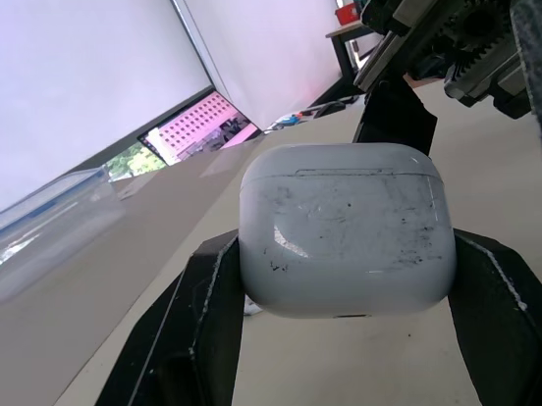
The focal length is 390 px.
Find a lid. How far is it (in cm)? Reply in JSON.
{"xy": [339, 158], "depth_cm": 9.6}
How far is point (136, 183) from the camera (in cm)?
67.6
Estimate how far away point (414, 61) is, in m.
0.12
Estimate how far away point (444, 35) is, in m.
0.11
